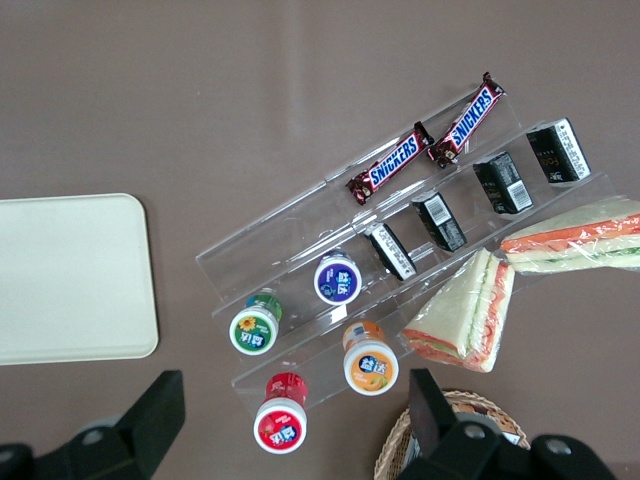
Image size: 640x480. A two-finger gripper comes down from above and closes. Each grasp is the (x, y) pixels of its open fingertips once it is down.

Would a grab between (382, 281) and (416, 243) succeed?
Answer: Yes

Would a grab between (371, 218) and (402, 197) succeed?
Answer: No

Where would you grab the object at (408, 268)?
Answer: [[373, 264], [407, 241]]

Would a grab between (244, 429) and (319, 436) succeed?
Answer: Yes

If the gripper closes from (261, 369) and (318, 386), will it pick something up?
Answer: No

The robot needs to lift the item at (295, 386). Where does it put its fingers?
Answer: [[249, 407], [315, 421]]

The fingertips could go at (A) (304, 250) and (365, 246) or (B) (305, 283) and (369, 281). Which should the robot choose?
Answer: B

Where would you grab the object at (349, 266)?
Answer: [[307, 279], [367, 273]]

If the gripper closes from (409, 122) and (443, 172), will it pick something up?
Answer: Yes

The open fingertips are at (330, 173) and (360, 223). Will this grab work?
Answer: No

